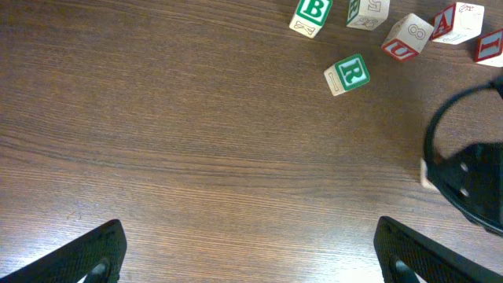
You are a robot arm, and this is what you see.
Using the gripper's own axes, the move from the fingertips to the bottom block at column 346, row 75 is 9cm to the right, 2cm up and 19cm forward.
